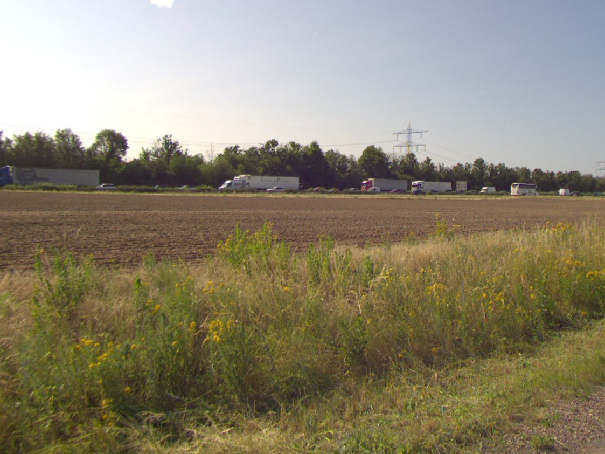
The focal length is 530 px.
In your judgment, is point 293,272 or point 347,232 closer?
point 293,272

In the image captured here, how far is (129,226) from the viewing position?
1502cm

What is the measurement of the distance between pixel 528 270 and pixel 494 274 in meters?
0.76

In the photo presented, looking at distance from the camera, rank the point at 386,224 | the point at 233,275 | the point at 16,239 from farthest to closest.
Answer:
the point at 386,224 > the point at 16,239 > the point at 233,275

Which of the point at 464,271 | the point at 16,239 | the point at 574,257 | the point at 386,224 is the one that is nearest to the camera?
the point at 464,271

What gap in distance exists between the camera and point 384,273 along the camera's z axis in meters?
7.05

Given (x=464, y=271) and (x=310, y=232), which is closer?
(x=464, y=271)

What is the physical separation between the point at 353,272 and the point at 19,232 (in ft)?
31.7

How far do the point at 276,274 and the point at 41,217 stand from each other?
553 inches

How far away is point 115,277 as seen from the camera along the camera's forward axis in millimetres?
7379

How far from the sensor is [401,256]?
8409 millimetres

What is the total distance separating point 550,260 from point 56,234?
417 inches

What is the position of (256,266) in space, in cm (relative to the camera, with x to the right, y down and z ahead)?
(-55, 45, 654)

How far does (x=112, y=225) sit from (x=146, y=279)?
9.56 meters

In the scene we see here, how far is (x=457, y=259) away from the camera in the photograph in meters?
7.89

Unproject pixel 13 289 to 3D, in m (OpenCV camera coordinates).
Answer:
(-3.00, 0.62, 5.79)

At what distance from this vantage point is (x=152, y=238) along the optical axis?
488 inches

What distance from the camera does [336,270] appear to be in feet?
22.6

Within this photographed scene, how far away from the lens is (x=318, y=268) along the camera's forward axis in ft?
21.6

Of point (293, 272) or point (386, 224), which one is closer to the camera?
point (293, 272)

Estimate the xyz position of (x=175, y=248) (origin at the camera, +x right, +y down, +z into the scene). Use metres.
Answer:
(-2.57, 0.41, 11.07)

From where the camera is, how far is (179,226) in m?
15.6

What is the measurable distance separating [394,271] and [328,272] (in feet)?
3.23
